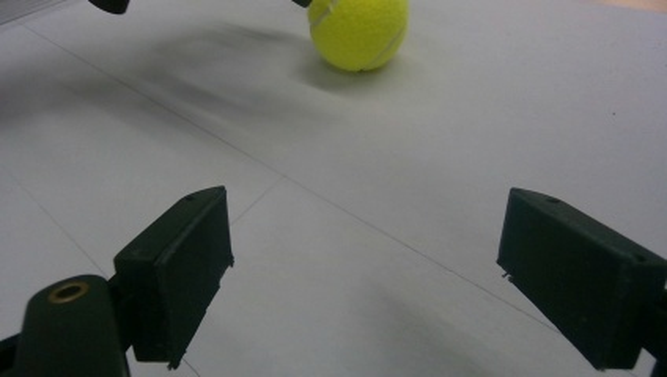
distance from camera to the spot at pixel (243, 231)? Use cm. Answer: 16.8 centimeters
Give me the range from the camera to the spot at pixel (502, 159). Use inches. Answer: 7.4 inches
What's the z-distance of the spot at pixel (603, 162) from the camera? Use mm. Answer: 182 millimeters
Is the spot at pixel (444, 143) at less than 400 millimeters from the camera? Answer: yes
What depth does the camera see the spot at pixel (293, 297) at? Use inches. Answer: 5.7 inches
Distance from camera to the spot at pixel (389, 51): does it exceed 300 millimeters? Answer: no
